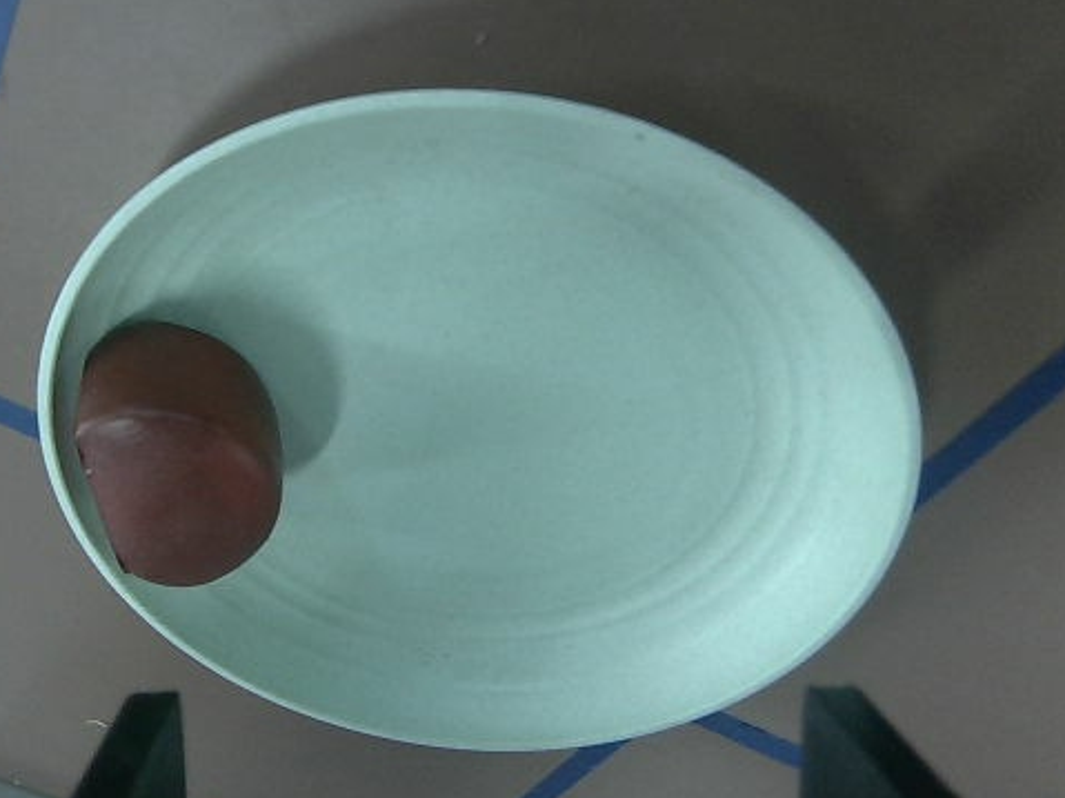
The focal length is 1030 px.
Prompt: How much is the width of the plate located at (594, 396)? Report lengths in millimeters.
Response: Probably around 190 millimeters.

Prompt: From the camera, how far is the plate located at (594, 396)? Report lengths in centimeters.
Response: Approximately 24.7 centimeters.

